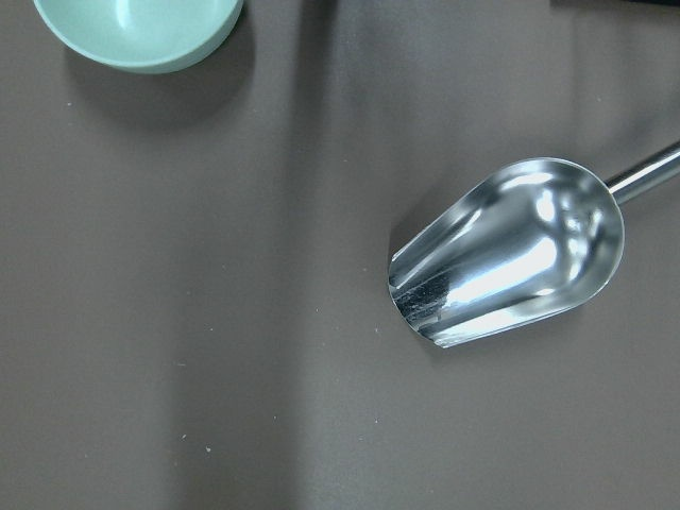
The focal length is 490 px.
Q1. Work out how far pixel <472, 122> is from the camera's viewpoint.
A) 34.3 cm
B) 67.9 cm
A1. A) 34.3 cm

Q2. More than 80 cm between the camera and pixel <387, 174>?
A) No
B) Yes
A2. A) No

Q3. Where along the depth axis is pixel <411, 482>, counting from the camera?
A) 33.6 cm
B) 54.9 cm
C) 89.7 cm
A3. A) 33.6 cm

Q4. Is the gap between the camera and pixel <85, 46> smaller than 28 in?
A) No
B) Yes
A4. B) Yes

